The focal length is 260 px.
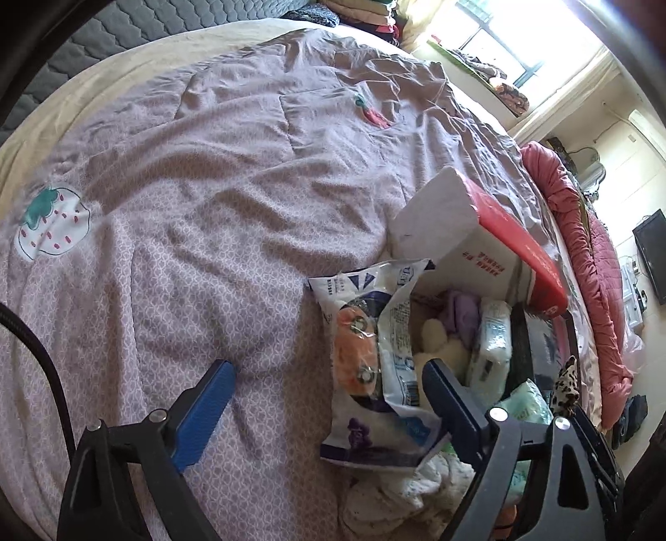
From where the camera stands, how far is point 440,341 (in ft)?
0.492

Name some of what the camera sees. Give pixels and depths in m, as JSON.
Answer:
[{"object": "orange plush", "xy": [354, 354], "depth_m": 0.110}, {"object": "crinkled white-and-blue plastic pack", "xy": [396, 366], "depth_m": 0.109}, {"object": "wrinkled lilac quilt", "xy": [187, 207], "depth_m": 0.128}, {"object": "cream plush", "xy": [441, 345], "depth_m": 0.148}, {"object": "purple cloth", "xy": [462, 316], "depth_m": 0.153}]

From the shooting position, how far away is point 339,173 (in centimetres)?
19.5

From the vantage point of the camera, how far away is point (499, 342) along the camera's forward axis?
4.63 inches

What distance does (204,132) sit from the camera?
15.0 centimetres

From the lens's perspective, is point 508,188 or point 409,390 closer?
point 409,390

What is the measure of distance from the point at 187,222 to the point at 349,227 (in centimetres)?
11.0

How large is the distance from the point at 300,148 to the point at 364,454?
0.219 metres

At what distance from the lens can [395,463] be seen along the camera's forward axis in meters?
0.092

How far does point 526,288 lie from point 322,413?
0.553ft

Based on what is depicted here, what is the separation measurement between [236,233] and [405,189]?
0.184 metres

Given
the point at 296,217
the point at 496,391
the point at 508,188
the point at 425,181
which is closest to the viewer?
the point at 496,391

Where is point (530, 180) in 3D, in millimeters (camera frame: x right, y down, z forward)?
(598, -330, 534)

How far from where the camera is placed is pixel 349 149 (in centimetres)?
22.0

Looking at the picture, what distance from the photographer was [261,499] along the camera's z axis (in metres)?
0.086

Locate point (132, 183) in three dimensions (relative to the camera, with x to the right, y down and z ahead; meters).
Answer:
(-0.124, -0.067, 0.114)

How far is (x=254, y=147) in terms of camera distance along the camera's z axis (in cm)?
16.7

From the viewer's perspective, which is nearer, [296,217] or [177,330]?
[177,330]
